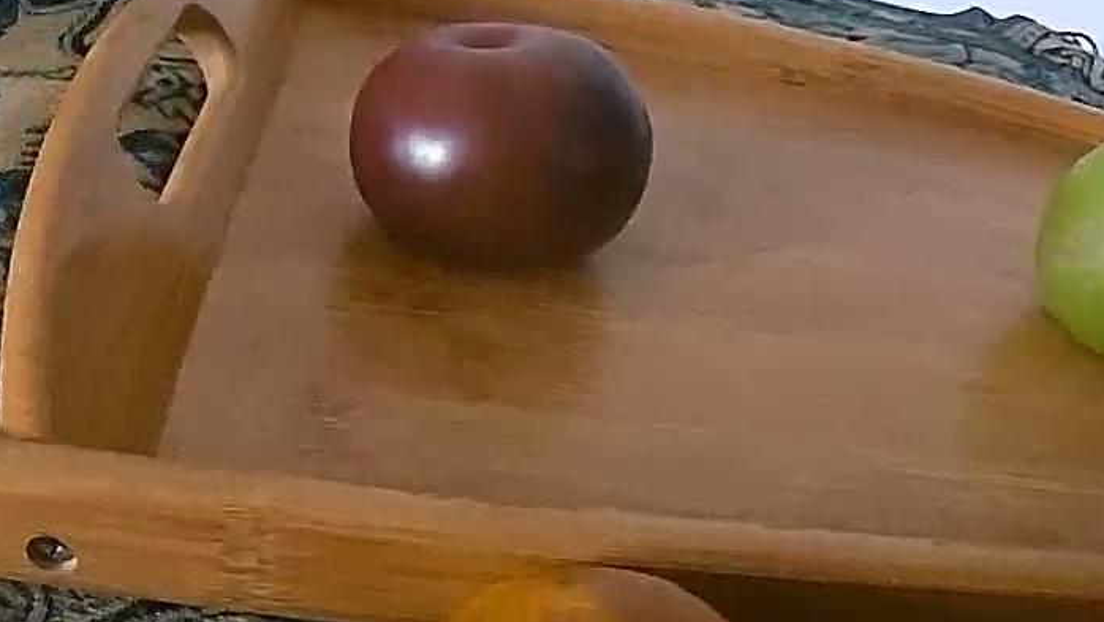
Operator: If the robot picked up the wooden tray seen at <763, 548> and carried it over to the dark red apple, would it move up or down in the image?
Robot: up
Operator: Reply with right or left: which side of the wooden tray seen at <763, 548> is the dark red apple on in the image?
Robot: left
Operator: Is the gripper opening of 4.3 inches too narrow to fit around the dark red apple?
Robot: No
